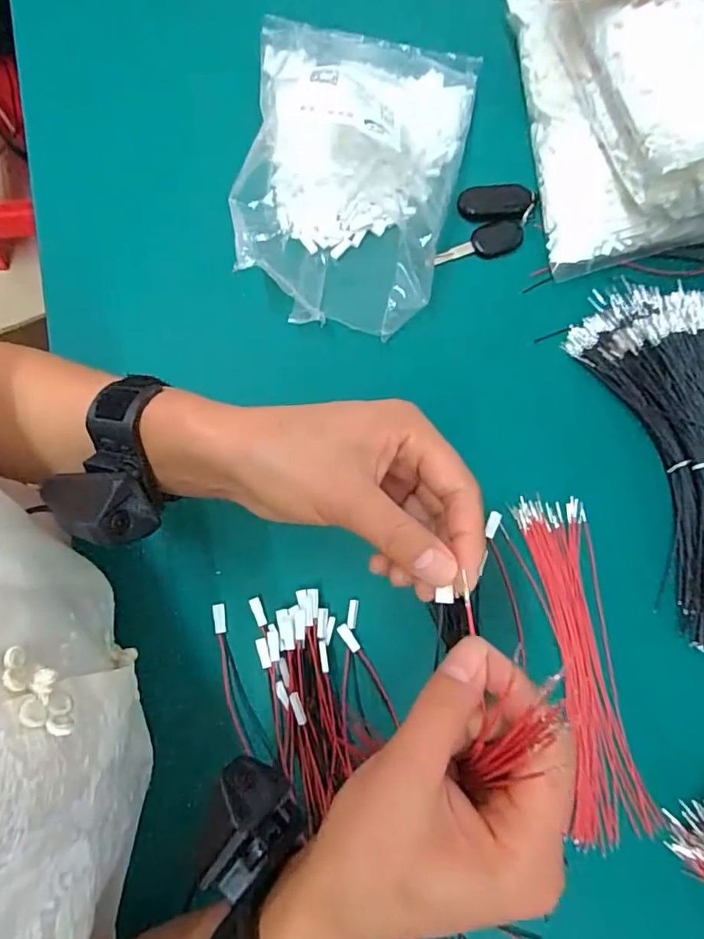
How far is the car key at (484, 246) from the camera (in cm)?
43.3
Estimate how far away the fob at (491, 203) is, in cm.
43.1
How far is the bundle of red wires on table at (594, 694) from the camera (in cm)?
37.4
